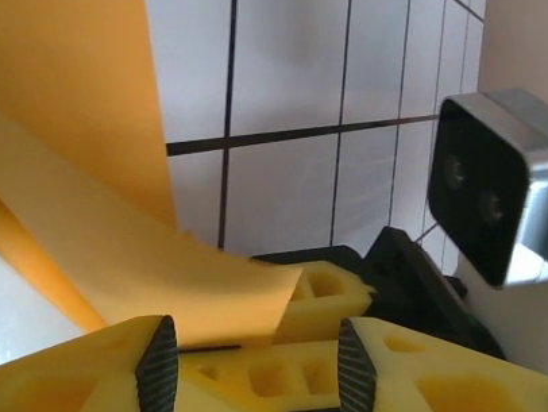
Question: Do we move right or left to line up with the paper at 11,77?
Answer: left

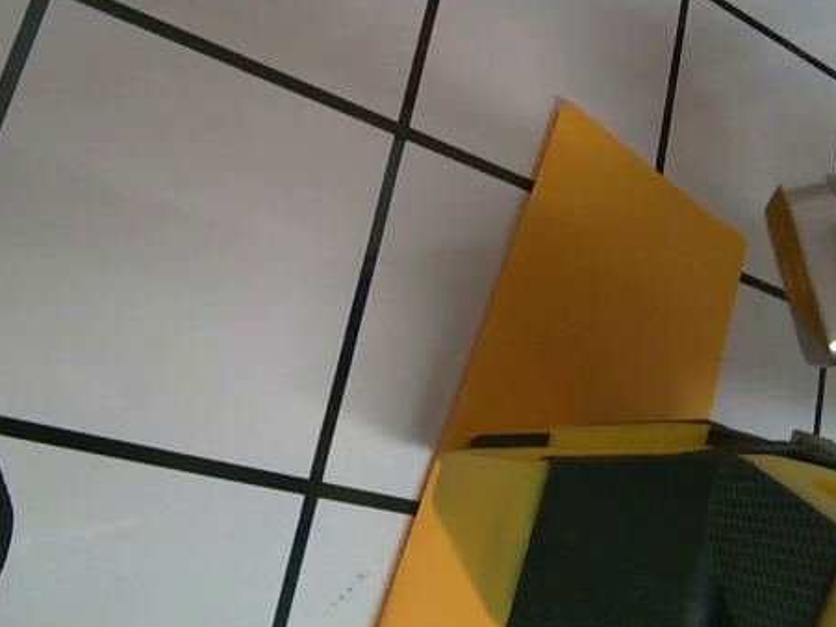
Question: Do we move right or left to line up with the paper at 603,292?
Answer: right

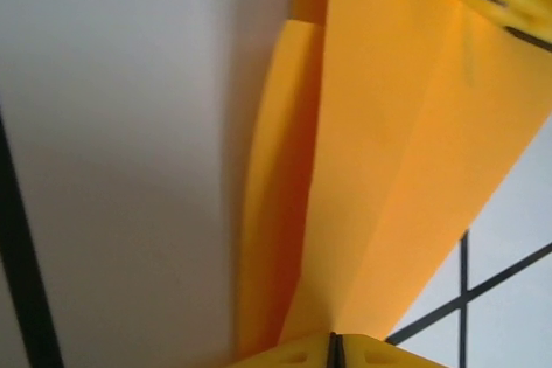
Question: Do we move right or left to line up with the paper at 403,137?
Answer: right

